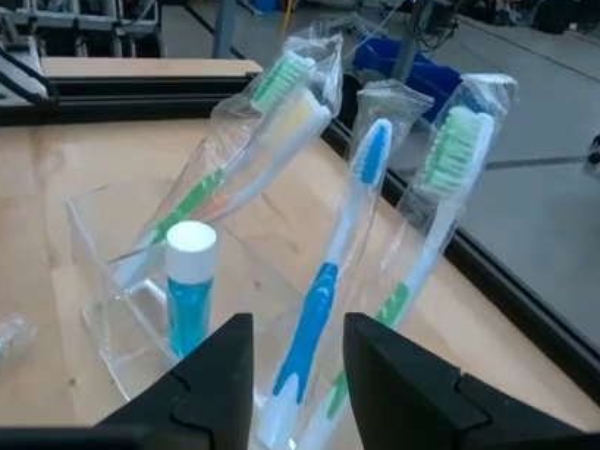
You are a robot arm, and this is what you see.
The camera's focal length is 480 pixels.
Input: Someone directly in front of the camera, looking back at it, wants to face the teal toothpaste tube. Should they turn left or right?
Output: right
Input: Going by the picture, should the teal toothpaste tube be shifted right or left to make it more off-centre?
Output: left
